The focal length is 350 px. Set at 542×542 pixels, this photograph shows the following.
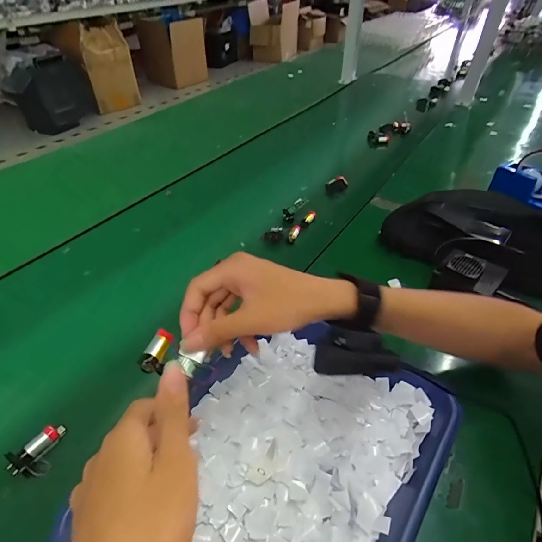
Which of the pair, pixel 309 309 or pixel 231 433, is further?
pixel 231 433

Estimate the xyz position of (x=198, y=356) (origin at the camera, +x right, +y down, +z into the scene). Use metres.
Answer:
(-0.059, 0.070, 0.288)

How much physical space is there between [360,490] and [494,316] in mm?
209

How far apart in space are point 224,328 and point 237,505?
16.6cm

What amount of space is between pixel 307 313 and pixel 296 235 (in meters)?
0.358

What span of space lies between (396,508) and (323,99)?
140.0cm

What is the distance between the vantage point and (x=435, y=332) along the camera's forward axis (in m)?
0.338

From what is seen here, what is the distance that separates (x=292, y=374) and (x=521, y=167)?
0.590m

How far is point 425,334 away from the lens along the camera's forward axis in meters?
0.339

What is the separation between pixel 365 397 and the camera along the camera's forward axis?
389 millimetres

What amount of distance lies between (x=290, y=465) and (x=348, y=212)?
0.598m

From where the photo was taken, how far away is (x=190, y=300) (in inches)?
11.65

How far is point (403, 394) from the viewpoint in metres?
0.384

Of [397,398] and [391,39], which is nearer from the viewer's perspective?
[397,398]

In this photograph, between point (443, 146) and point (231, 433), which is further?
point (443, 146)

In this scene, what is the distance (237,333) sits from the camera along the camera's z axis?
11.36 inches

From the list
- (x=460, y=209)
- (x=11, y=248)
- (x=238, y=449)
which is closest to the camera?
(x=238, y=449)

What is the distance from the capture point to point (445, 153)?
3.644 feet

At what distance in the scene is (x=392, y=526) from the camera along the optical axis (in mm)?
296

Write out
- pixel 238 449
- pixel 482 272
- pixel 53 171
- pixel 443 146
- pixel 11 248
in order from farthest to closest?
pixel 443 146
pixel 53 171
pixel 11 248
pixel 482 272
pixel 238 449

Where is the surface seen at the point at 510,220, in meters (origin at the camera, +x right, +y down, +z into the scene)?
(0.364, -0.077, 0.534)

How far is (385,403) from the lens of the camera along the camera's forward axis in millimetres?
383

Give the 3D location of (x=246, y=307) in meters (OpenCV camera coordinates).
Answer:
(-0.020, 0.030, 0.290)
